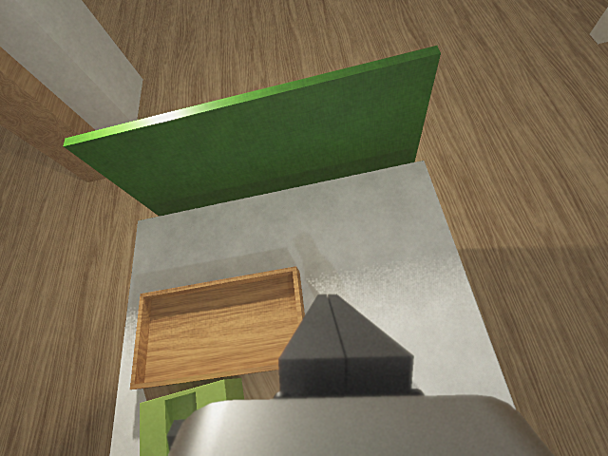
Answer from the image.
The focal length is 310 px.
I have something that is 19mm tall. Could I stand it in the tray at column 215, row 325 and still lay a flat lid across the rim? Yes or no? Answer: Yes
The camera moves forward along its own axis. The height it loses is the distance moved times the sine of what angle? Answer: Around 64°
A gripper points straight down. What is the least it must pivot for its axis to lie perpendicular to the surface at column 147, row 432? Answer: Around 0°
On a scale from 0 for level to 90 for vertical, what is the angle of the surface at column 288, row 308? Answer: Around 0°
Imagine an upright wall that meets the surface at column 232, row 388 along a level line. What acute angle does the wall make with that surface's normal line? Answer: Around 90°
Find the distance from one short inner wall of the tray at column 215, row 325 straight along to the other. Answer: Around 302mm
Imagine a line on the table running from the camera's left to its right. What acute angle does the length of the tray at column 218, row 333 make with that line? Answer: Around 7°
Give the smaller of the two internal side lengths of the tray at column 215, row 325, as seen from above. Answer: Around 154mm
